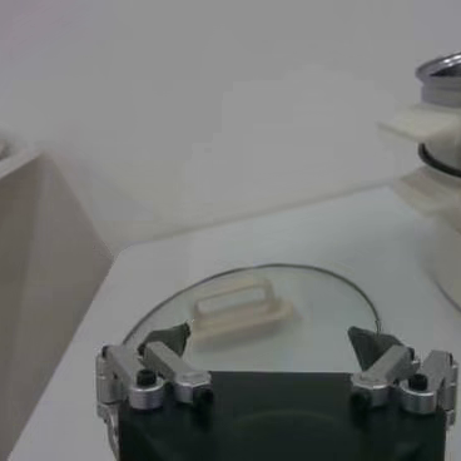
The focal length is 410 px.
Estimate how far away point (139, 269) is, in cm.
62.6
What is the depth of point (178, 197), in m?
0.70
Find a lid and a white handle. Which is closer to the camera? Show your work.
Lid: pixel (271, 315), depth: about 40.6 cm
White handle: pixel (444, 127), depth: about 28.5 cm
Depths: 28.5 < 40.6
Answer: white handle
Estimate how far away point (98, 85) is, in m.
0.62
